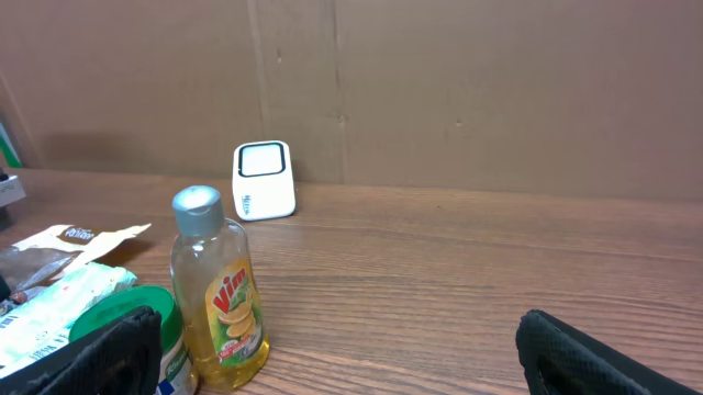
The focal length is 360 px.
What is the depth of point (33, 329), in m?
0.32
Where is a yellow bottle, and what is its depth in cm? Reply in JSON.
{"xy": [215, 292], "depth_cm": 24.8}
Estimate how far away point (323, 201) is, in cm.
59.4
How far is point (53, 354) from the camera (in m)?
0.07
